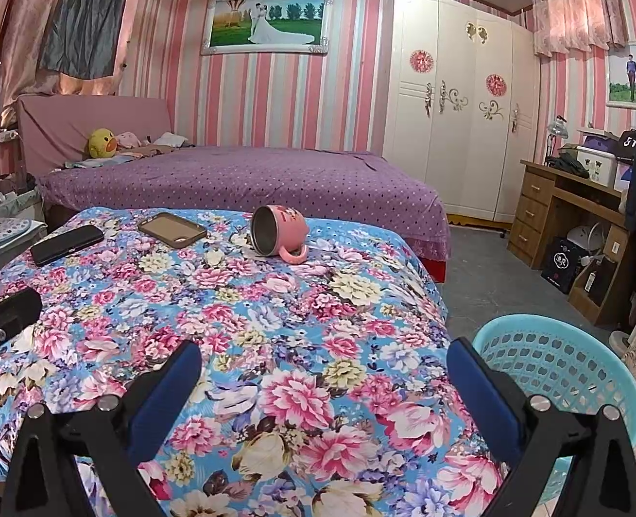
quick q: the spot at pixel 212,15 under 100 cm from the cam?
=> Nope.
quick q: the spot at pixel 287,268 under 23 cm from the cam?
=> Nope.
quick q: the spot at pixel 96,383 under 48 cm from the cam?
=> Yep.
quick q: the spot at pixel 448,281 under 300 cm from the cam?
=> Yep.
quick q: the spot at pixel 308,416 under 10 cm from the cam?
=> Nope.
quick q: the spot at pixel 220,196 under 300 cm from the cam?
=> Yep.
